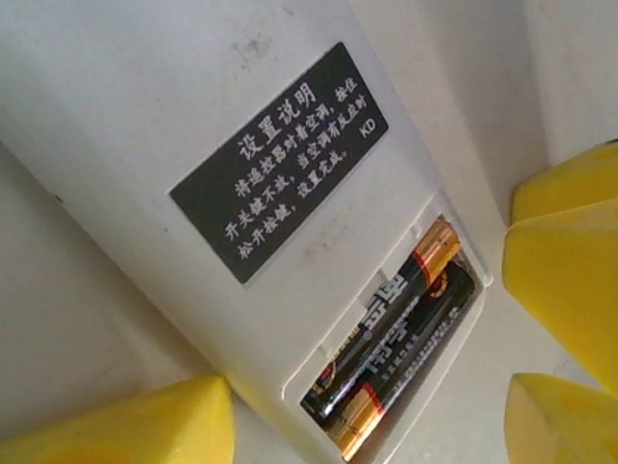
**Question:** Give the pixel coordinates of a remote control.
**Answer:** x=111, y=56

